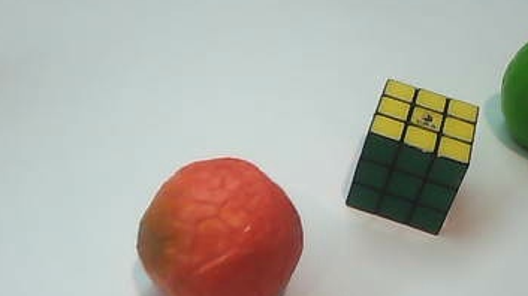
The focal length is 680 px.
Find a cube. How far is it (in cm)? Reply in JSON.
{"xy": [416, 148], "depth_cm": 36.2}
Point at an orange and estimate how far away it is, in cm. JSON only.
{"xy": [220, 227], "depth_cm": 28.5}
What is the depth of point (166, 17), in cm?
51.2
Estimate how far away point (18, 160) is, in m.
0.379
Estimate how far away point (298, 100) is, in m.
0.466
